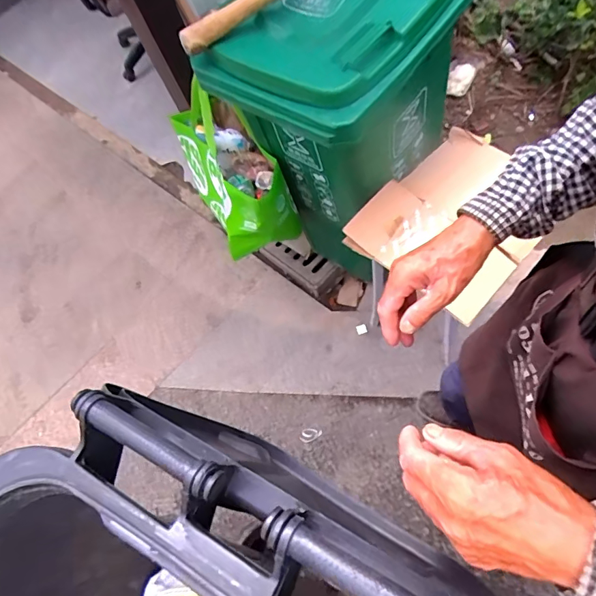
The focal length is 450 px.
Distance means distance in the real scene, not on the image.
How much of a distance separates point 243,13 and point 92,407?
780 millimetres

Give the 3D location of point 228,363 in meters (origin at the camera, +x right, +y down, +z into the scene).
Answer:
(-0.228, 0.213, 1.486)

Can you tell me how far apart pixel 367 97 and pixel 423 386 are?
0.872 meters

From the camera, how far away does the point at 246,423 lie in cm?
139.7

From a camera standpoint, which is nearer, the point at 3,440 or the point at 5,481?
the point at 5,481

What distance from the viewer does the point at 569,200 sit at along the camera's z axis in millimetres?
432

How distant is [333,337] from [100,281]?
85.9 centimetres

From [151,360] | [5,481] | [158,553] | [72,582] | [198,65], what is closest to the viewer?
[158,553]

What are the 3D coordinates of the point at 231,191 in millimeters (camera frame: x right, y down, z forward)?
(-156, -251, 1060)

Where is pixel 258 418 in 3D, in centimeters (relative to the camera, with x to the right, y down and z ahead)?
(-12.0, 36.8, 139.4)

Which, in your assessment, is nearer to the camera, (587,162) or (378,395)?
(587,162)

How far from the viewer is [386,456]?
4.171 feet

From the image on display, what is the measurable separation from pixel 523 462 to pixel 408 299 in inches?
7.77

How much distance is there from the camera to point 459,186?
107.2cm

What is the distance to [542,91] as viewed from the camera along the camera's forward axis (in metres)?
1.610

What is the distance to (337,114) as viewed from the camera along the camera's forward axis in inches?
32.43

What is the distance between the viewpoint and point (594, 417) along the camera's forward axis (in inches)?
16.12

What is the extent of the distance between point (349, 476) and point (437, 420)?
29.0cm

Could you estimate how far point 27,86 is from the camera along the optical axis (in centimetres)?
161.8

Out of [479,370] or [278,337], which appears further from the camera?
[278,337]

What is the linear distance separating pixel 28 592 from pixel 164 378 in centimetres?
91.9

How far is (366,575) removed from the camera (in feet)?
1.153

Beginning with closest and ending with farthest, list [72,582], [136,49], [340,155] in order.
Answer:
[72,582] → [340,155] → [136,49]
